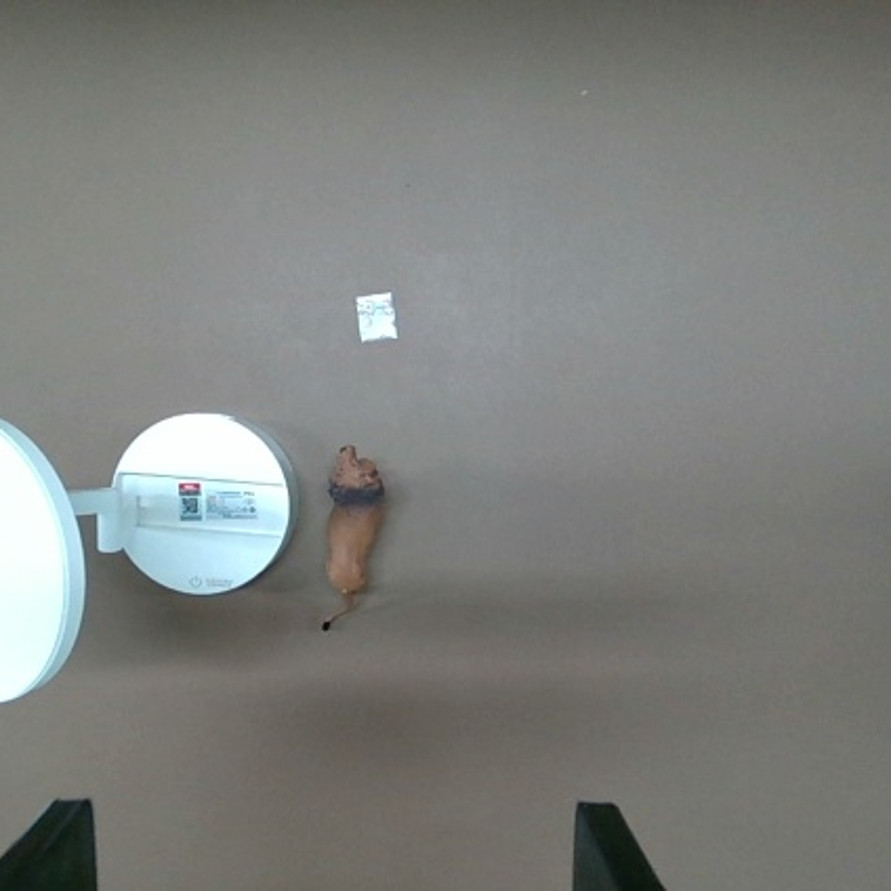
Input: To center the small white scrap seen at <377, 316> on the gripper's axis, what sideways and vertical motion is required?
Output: 0.2 cm right / 15.9 cm up
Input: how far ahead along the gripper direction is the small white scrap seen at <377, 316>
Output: 38.6 cm
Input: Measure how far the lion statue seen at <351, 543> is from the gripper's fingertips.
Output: 34.5 cm
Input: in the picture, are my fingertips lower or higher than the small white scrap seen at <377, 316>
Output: lower
